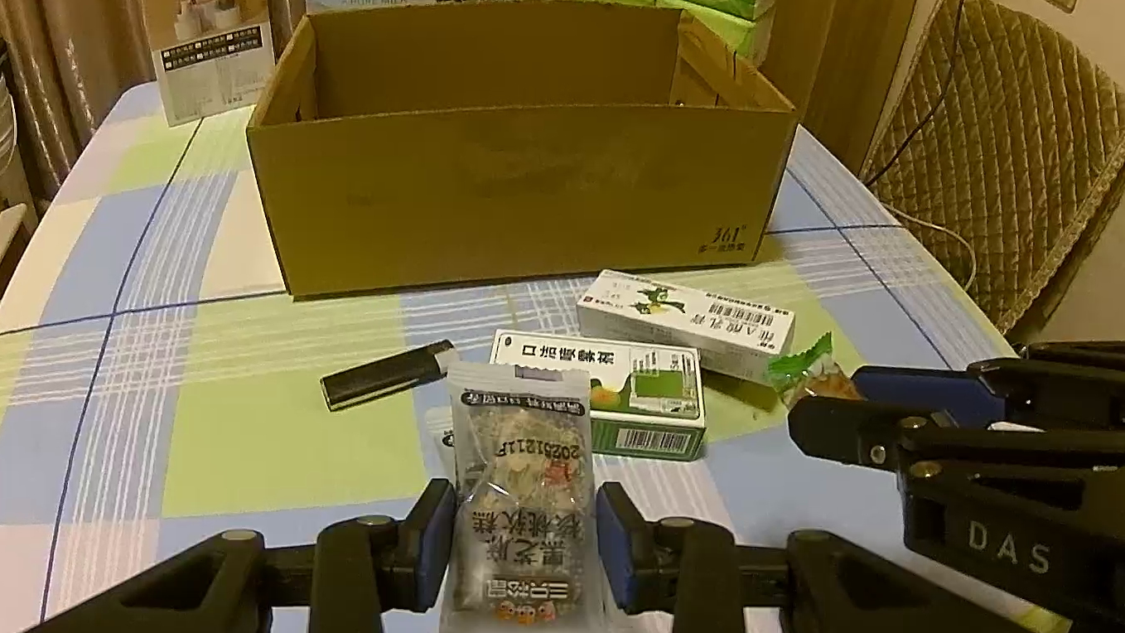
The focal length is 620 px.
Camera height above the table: 27 cm
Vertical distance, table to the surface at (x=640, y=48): 9 cm
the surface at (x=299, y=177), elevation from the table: 9 cm
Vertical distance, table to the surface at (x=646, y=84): 5 cm
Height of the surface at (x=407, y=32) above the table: 10 cm
